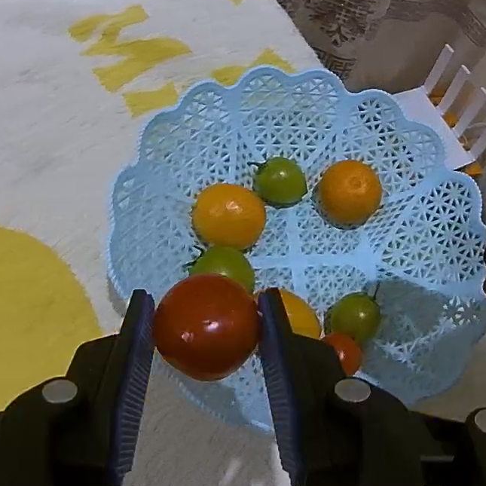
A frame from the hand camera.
Prompt: Tell me how wide the large red tomato near [208, 321] is. Tell me briefly.
Response: It's about 0.026 meters across.

Prompt: Give an estimate of the distance between the large red tomato near [208, 321] and the light blue lattice basket near [417, 250]. Tell me briefly.
Response: Looks like 0.202 meters.

Prompt: Estimate the camera's range to the light blue lattice basket. Tell me briefly.
Response: I'd estimate 0.263 meters.

